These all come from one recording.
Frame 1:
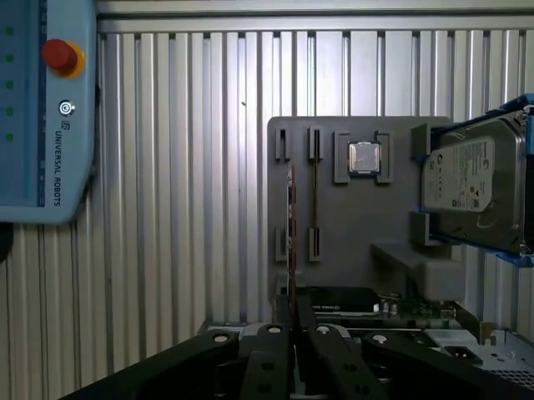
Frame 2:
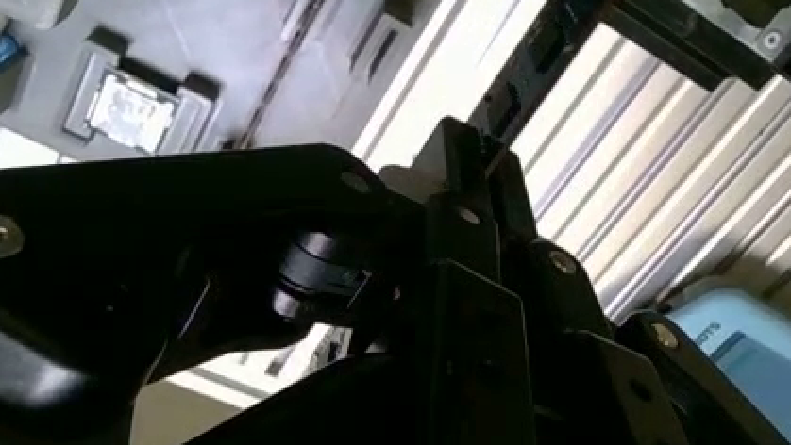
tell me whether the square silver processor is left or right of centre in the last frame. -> left
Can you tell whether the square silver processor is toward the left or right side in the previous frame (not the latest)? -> right
